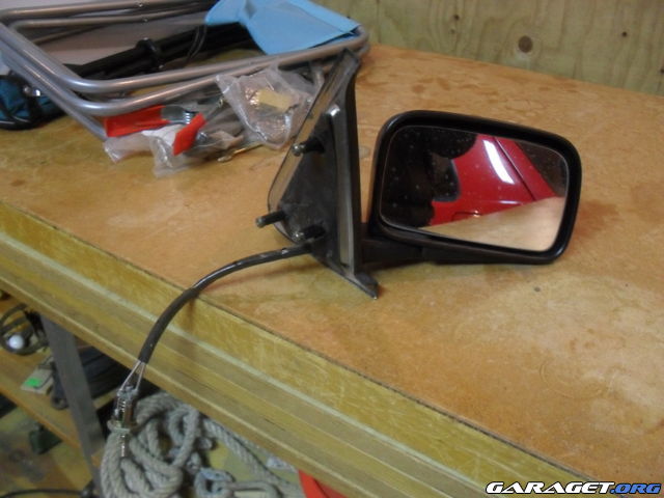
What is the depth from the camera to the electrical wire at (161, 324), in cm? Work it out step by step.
Edges: (300, 243), (115, 432)
True size across the line of sight: about 24.0 cm
Size in pixels = sqrt((300 - 115)^2 + (432 - 243)^2) = 264 px
Focal length: about 670 px
Depth = focal length * true size / size in pixels = 670 * 24.0 / 264 = 60.9 cm
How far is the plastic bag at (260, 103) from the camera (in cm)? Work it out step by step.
Edges: (220, 90), (317, 90)
True size across the line of sight: about 13.2 cm
Size in pixels = 317 - 220 = 97 px
Depth = focal length * true size / size in pixels = 670 * 13.2 / 97 = 91.2 cm
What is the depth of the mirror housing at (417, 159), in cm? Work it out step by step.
Edges: (294, 139), (567, 248)
True size across the line of sight: about 25.6 cm
Size in pixels = sqrt((567 - 294)^2 + (248 - 139)^2) = 294 px
Depth = focal length * true size / size in pixels = 670 * 25.6 / 294 = 58.3 cm
